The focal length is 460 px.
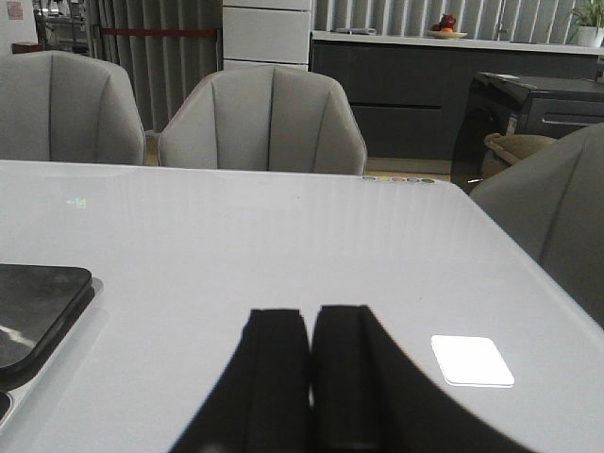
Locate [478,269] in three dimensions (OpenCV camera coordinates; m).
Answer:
(0.221, 0.067, 0.576)

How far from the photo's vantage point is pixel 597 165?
29.39 inches

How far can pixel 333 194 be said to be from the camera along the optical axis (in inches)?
31.32

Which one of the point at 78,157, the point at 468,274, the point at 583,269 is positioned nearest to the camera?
the point at 468,274

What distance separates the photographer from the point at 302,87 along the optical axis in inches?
45.65

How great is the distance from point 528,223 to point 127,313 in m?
0.666

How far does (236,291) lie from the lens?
49.7 cm

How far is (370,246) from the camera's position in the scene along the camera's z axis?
0.615 metres

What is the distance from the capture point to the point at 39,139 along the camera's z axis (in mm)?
1158

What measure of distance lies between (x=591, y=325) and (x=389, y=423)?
0.501 meters

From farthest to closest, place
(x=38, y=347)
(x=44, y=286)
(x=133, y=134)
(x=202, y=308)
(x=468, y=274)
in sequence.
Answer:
(x=133, y=134)
(x=468, y=274)
(x=202, y=308)
(x=44, y=286)
(x=38, y=347)

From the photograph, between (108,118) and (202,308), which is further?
(108,118)

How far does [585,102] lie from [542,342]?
1.590 meters

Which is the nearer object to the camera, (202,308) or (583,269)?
(202,308)

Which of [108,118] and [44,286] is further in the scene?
[108,118]

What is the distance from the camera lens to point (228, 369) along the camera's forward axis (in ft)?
0.294

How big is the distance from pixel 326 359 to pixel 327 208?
2.105 feet

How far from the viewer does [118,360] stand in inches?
15.32

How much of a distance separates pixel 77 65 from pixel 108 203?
608mm

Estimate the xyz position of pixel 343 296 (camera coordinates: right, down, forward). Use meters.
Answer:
(0.048, 0.087, 0.500)

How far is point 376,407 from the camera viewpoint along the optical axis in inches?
3.25

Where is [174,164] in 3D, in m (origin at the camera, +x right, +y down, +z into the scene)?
(-0.294, -0.120, 1.096)

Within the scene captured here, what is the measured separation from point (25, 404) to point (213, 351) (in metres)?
0.142
